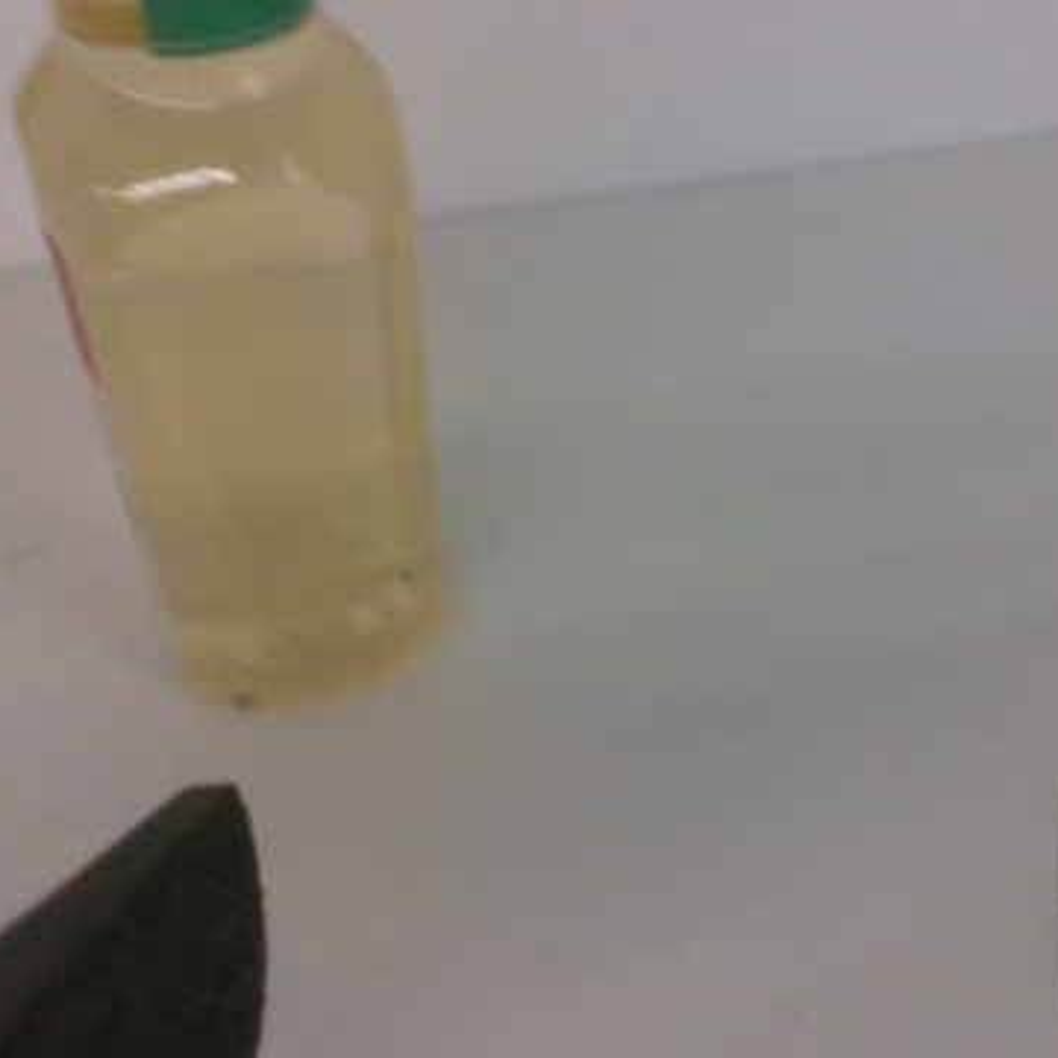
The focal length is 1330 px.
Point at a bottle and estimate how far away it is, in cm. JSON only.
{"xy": [207, 121], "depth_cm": 21.5}
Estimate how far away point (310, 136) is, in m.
0.223
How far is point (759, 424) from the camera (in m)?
0.396
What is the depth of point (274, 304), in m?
0.241
